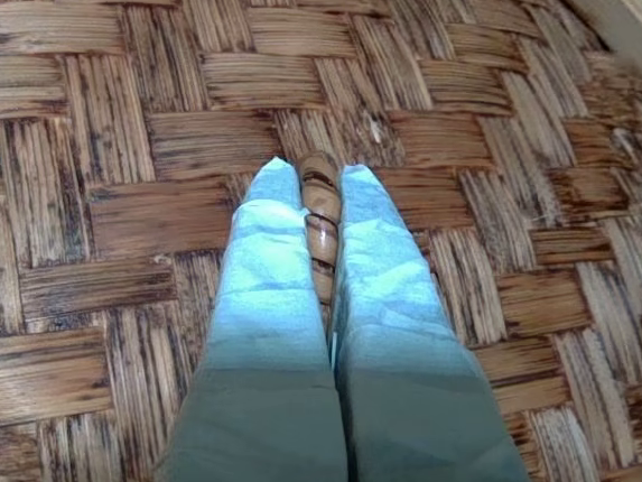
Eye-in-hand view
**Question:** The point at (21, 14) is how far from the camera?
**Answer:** 5.6 in

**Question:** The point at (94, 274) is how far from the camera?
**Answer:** 5.1 in

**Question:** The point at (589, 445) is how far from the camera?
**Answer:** 5.9 in

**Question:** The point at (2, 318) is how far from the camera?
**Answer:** 4.8 in

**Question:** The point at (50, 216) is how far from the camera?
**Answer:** 5.1 in

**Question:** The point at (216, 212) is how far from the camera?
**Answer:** 5.6 in

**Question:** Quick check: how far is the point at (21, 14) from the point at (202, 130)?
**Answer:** 1.7 in

